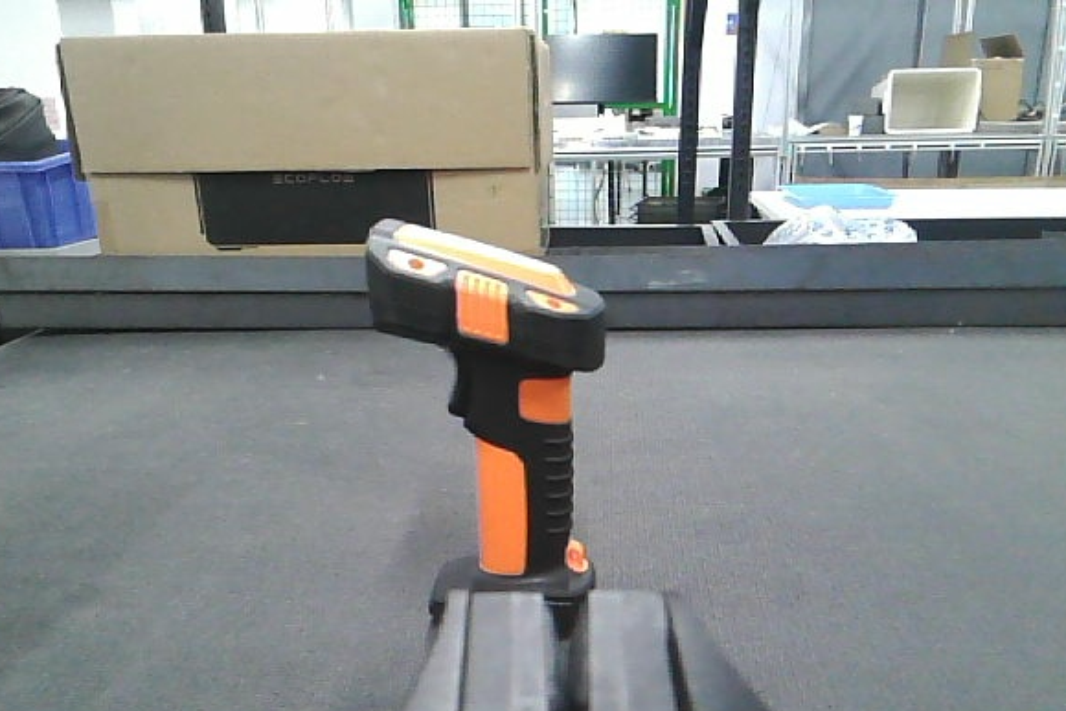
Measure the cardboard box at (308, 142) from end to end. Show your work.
Physical span ≈ 49.5 cm
Edge pixels: (76, 144), (551, 141)
Apparent span = √((551 − 76)² + (144 − 141)²) = 475 px
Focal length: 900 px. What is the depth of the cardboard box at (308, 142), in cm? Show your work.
Depth = focal length × physical span ÷ apparent span = 900 × 49.5 ÷ 475 = 93.8 cm
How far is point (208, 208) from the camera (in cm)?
97.7
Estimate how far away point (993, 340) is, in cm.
87.9
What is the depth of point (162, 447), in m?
0.663
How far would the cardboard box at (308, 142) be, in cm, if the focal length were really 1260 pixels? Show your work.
Depth = focal length × physical span ÷ apparent span = 1260 × 49.5 ÷ 475 = 131.3 cm
